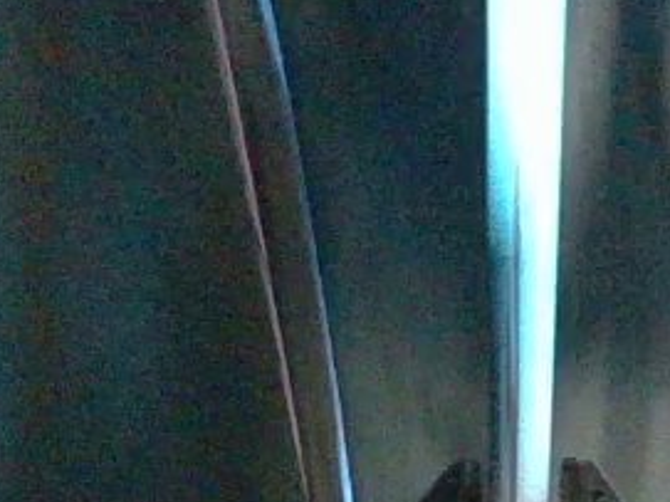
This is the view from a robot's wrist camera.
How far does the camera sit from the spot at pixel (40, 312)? It's roughly 0.187 m from the lens.
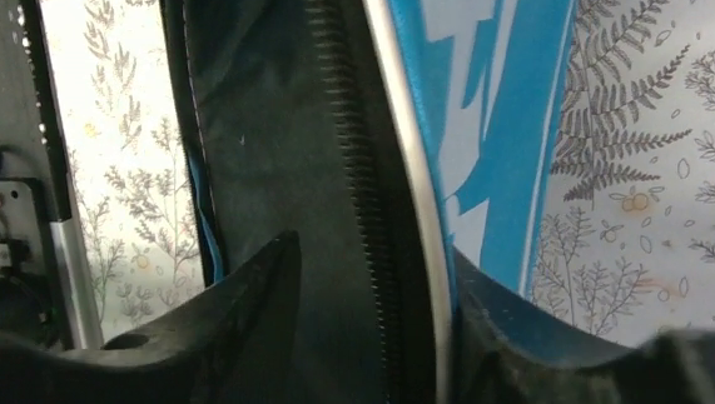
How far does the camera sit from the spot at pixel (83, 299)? It's roughly 0.399 m from the lens.
